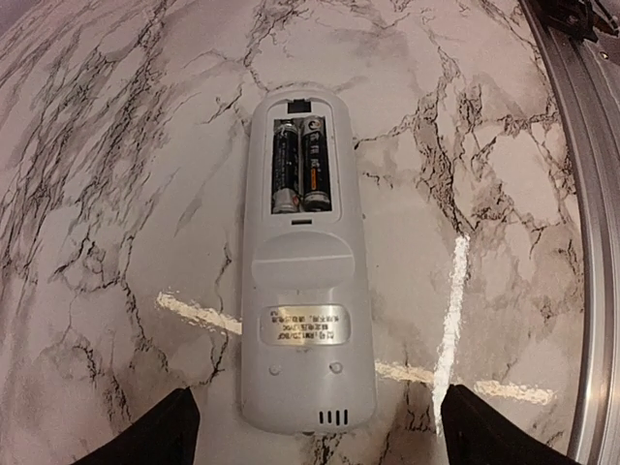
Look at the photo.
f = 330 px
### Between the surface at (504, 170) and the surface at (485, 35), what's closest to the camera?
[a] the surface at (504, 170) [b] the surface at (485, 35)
a

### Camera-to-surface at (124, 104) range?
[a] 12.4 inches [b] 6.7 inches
b

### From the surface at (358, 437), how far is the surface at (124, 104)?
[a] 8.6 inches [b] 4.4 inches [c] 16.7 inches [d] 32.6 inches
a

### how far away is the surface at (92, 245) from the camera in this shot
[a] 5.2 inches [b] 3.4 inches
a

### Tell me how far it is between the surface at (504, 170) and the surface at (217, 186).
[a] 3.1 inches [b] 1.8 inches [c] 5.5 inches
c

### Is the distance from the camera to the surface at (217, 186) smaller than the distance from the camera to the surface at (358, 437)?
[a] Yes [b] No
b

